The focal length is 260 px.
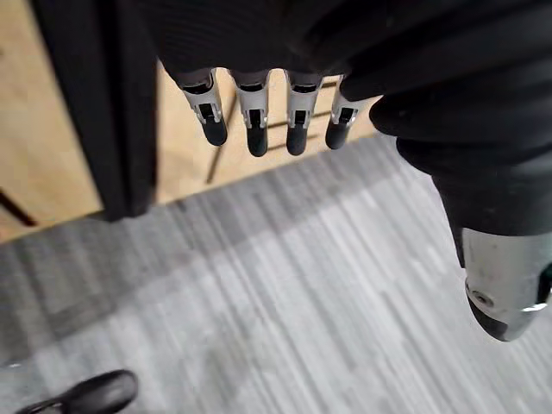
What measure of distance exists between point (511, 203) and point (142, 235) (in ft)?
2.914

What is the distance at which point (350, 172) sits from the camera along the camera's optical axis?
1105 millimetres

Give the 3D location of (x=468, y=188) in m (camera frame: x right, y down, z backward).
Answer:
(0.056, -0.008, -0.079)

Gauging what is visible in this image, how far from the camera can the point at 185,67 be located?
0.285 ft

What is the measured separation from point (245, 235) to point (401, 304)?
62.6cm

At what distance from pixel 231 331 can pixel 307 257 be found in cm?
34.8

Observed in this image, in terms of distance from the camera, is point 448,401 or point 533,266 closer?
point 533,266

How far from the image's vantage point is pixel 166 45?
0.079m

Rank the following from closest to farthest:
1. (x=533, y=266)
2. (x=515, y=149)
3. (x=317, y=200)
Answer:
(x=515, y=149), (x=533, y=266), (x=317, y=200)

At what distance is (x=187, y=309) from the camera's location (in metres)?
0.773

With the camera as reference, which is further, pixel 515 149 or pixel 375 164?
pixel 375 164

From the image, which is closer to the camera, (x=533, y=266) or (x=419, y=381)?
(x=533, y=266)

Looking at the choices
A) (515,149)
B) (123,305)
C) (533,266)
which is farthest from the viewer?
(123,305)

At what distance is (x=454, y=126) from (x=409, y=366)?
3.506 ft

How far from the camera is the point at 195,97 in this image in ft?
0.405

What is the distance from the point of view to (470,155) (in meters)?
0.071

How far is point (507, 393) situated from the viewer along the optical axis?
37.32 inches

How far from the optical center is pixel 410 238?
1.060m

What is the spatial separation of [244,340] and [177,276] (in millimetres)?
282

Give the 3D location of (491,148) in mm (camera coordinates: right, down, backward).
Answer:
(53, -17, -66)

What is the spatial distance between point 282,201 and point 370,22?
3.039 feet

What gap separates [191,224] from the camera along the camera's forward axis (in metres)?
0.870

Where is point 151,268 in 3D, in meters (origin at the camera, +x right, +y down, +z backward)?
(-0.395, 0.160, -0.782)
